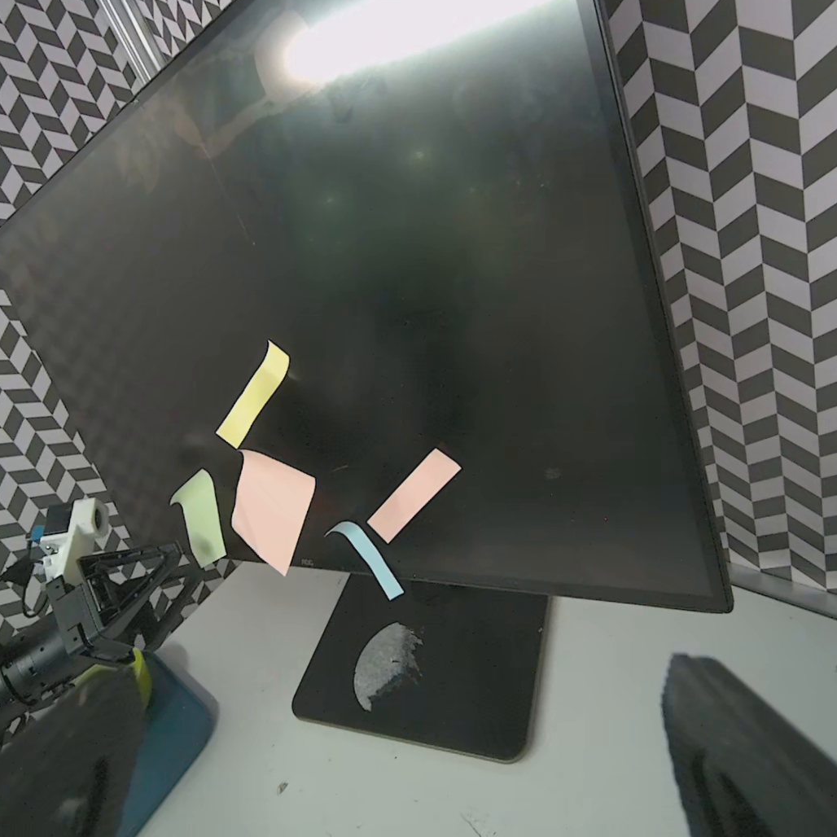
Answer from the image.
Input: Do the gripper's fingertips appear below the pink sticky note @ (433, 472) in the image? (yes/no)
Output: Yes.
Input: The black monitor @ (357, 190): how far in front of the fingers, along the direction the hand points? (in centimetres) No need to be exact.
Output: 23
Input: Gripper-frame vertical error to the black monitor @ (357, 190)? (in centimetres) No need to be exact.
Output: up by 4
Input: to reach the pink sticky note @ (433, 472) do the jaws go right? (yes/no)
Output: Yes.
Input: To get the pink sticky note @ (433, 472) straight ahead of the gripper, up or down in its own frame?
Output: down
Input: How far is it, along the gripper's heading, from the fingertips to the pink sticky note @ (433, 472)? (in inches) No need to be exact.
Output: 8
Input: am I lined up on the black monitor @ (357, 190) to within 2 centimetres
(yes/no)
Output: No.
